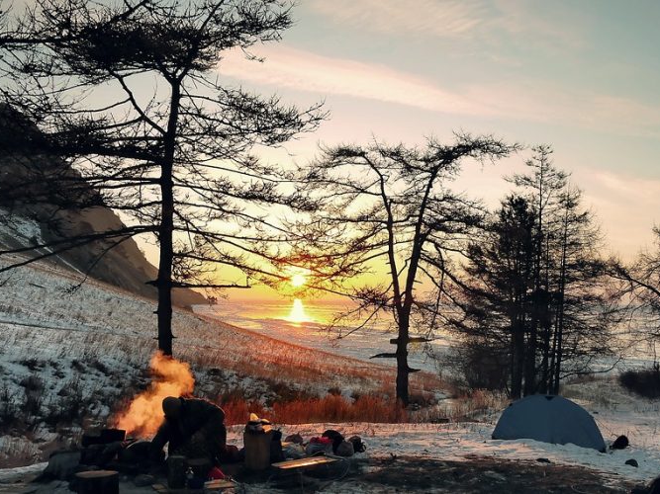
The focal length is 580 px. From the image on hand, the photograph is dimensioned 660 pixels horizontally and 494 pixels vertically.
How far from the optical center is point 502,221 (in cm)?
2008

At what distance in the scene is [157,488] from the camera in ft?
26.4

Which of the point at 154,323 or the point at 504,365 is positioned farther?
the point at 154,323

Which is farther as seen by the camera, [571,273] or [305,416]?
[571,273]

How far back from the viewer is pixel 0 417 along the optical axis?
13.1 m

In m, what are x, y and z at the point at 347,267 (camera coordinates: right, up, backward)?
(0.52, -0.58, -16.76)

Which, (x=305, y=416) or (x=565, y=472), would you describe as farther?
(x=305, y=416)

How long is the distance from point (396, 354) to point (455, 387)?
60.8 ft

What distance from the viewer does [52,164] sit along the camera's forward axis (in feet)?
41.6

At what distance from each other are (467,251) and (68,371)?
1237cm

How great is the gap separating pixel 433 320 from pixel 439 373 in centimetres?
2452

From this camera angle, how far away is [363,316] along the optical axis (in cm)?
1925

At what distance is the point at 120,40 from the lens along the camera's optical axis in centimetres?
863

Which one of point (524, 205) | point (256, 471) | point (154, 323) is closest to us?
point (256, 471)

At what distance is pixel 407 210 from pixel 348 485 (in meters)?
11.4

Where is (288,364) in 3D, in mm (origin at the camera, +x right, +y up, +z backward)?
(-2143, -6104, -30597)

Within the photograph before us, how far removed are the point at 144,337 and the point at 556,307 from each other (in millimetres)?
19072

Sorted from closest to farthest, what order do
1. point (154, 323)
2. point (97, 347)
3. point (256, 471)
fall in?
point (256, 471) < point (97, 347) < point (154, 323)

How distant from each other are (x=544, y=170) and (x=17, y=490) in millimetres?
22760

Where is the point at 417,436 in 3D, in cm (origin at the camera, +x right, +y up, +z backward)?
(193, -419, -1284)

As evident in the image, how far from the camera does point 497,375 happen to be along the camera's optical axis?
113 feet

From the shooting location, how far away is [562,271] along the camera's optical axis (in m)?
25.4

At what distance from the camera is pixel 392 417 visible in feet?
54.3
